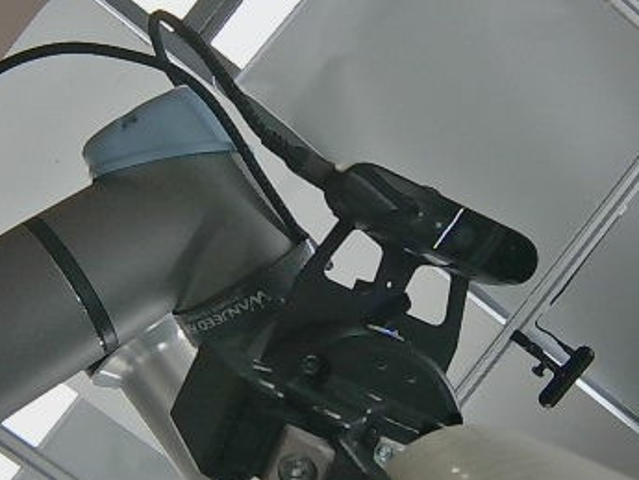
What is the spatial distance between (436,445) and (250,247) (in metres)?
0.242

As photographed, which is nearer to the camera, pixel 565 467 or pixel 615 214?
pixel 565 467

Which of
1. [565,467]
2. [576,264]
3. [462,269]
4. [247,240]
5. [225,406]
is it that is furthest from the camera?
[576,264]

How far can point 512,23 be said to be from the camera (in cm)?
268.7

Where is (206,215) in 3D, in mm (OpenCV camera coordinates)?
(-58, -12, 441)

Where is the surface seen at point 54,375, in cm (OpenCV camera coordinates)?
(-12.6, 6.4, 41.0)

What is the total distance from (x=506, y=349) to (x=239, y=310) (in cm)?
107.7

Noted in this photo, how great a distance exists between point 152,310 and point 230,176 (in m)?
0.080

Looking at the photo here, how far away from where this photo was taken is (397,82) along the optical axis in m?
2.679

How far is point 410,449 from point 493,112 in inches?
101.03

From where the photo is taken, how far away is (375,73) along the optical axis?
105.31 inches

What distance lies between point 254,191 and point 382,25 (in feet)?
7.579

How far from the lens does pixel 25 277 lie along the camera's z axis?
39.9 centimetres

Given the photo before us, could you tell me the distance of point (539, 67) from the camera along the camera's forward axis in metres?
2.701

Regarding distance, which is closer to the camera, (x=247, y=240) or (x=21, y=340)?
(x=21, y=340)

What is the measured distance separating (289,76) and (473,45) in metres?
0.581

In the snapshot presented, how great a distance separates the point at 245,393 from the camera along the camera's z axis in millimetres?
265

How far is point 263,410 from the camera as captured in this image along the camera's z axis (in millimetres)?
263

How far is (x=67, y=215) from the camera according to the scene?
1.396ft

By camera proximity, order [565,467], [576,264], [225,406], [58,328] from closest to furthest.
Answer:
[565,467], [225,406], [58,328], [576,264]

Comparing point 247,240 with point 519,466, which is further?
point 247,240

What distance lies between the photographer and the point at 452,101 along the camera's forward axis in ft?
8.831

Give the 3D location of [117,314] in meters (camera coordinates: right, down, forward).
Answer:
(-0.098, 0.036, 0.419)
